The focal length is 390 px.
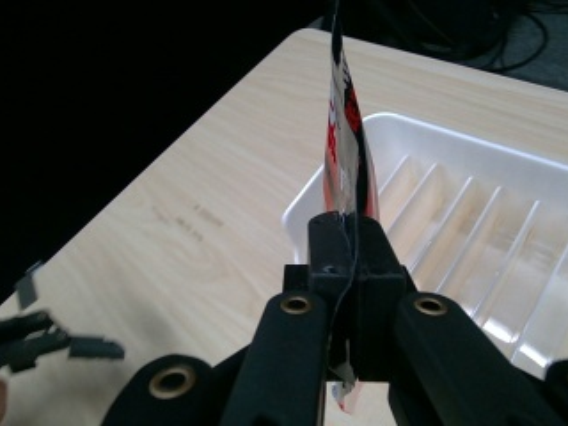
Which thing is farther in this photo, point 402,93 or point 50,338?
point 402,93

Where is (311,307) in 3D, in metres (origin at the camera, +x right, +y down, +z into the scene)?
(0.005, 0.018, 0.071)

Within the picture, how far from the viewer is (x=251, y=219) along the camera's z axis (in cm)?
41.3

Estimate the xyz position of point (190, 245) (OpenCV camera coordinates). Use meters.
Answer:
(-0.100, 0.036, 0.421)

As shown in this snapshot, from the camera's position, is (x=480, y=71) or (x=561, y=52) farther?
(x=561, y=52)

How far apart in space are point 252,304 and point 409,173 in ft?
0.60

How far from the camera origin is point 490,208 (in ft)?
0.89

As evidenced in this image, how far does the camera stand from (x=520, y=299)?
0.28m

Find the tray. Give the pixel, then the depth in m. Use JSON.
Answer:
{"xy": [547, 258], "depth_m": 0.291}

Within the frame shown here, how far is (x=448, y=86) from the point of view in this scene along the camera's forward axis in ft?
1.39

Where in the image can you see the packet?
(345, 125)

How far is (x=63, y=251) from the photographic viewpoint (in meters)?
0.49

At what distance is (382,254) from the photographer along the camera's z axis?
0.276ft

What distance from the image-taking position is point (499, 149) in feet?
0.84

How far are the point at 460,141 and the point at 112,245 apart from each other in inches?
15.35

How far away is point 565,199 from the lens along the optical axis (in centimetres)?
24.7

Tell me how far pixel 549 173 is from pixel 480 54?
1.29m

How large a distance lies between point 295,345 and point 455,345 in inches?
1.00
